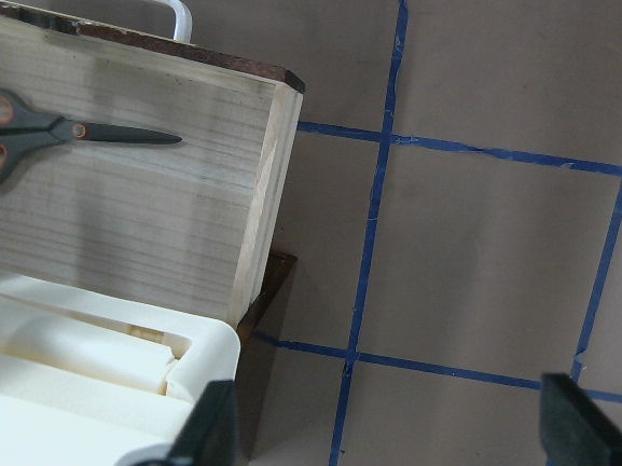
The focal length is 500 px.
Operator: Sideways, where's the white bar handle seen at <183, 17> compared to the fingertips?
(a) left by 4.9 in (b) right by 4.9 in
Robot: (a)
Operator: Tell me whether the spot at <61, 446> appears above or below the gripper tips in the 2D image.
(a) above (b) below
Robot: (b)
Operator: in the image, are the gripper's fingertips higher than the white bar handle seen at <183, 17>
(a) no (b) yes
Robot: (a)
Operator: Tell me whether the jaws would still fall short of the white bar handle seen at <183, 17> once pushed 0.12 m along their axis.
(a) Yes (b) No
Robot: (a)
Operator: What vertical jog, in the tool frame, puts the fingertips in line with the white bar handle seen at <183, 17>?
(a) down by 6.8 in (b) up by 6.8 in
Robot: (b)
